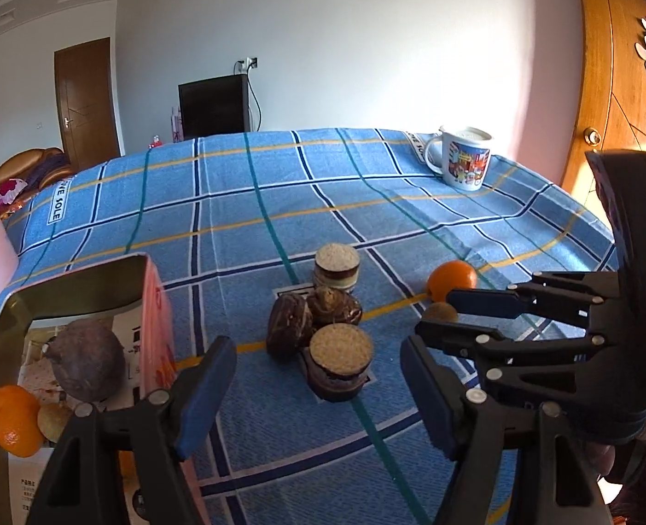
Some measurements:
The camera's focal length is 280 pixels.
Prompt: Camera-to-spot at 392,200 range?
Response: 34.9 cm

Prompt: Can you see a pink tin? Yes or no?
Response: yes

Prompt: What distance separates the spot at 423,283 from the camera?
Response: 22.2 cm

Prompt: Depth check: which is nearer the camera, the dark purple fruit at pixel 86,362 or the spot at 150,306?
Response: the dark purple fruit at pixel 86,362

